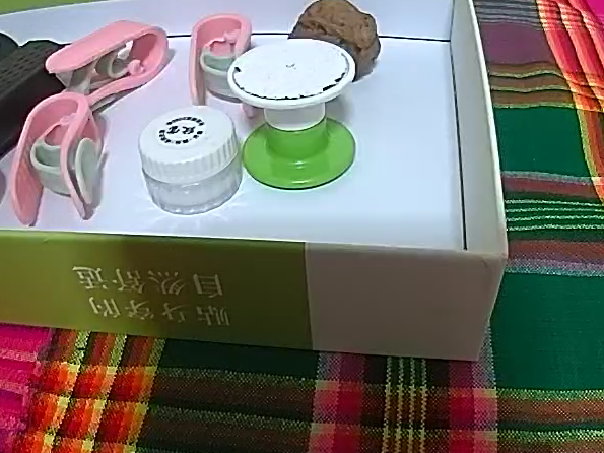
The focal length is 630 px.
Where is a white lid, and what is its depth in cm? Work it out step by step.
Pixel: (186, 145)
Edge pixels: (141, 161), (234, 129)
Apparent size = √((234 - 141)² + (161 - 129)²) = 98 px
True size ≈ 2.6 cm
Depth = focal length · true size / apparent size = 630 · 2.6 / 98 = 16.7 cm
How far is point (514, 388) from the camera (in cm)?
13.5
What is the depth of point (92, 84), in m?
0.195
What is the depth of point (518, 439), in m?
0.128
